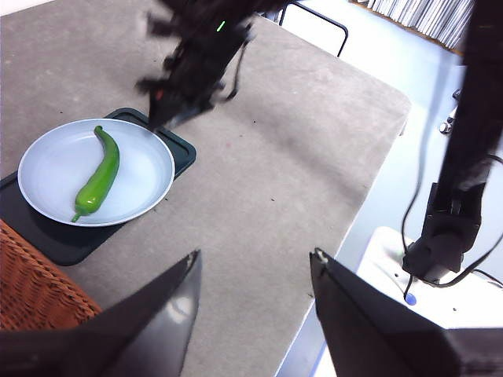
The horizontal offset in the image from the tool tip to the brown wicker basket located at x=41, y=298 is 9 in left.
From the end effector fingertips to the pepper located at x=91, y=195 it is 16 in.
The forward offset of the brown wicker basket located at x=41, y=298 from the gripper's fingertips along the gripper's axis is 8 in.
